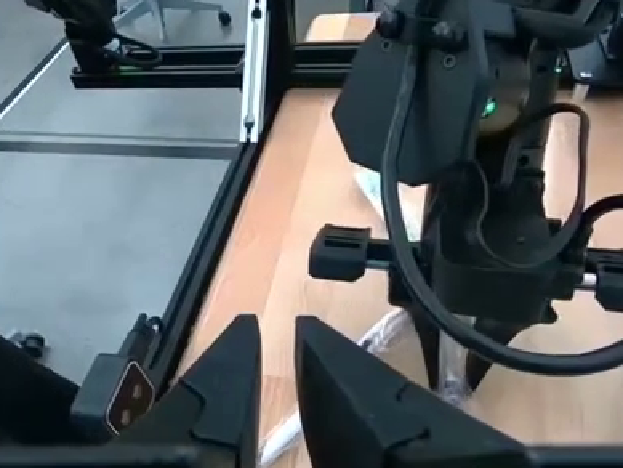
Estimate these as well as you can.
The distance from the camera to the point at column 599, row 234 is 0.429 metres.
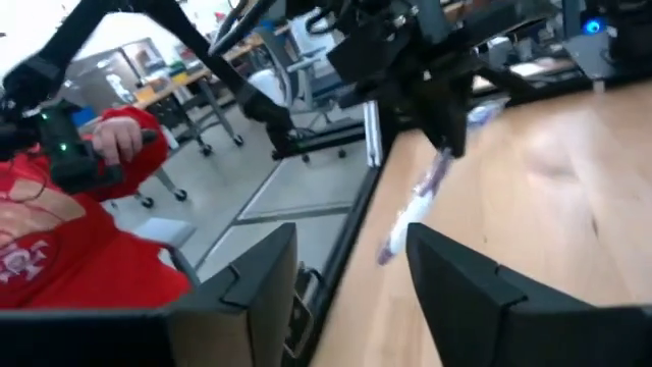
The distance from the camera to the point at column 313, row 179 is 2.577 metres.
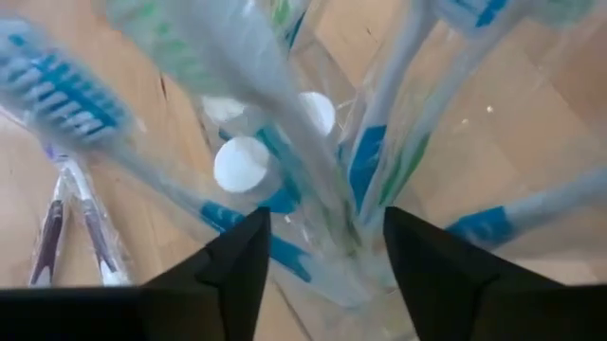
The distance from the camera to the point at column 385, row 219 is 0.107 metres.
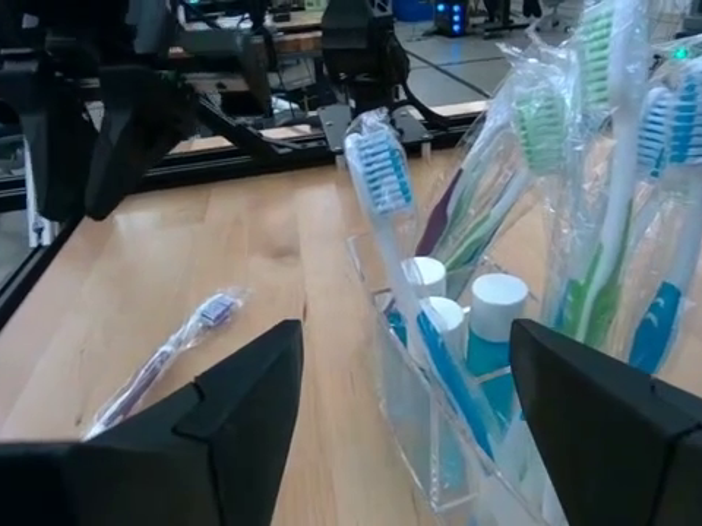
The distance from the camera to the point at column 565, row 135 is 0.142 metres.
